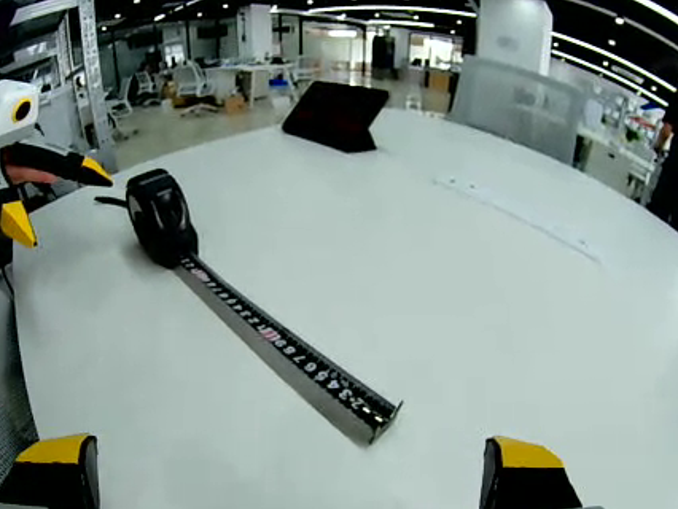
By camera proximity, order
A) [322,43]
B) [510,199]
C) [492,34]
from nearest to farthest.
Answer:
1. [510,199]
2. [492,34]
3. [322,43]

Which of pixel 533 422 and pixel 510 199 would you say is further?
pixel 510 199

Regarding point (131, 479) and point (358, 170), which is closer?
point (131, 479)

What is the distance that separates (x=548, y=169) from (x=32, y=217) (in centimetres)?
104.9

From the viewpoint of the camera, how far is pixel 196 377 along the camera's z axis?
0.201 meters

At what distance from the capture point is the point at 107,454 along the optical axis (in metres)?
0.141

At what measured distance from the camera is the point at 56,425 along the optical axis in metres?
0.145

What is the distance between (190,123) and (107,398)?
409.2 centimetres

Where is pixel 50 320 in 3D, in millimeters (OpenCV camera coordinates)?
(-262, 58, 220)

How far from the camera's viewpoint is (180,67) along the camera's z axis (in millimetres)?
4165

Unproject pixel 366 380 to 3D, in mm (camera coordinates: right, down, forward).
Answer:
(20, 83, 212)

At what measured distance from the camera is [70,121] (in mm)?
872

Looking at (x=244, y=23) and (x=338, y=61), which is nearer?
(x=244, y=23)

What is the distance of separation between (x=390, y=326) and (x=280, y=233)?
163 mm

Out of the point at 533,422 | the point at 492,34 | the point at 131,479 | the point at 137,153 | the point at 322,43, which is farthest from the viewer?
the point at 322,43

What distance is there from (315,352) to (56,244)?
36.8cm

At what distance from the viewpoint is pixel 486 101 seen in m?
1.071

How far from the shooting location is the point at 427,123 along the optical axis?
2.848 ft

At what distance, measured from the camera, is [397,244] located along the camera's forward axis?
13.84 inches

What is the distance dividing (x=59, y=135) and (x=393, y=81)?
17.967 ft

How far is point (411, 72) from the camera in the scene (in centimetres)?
540.8

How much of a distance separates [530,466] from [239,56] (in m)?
6.160

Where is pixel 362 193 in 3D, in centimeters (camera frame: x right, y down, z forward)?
(3.2, -8.2, 44.6)
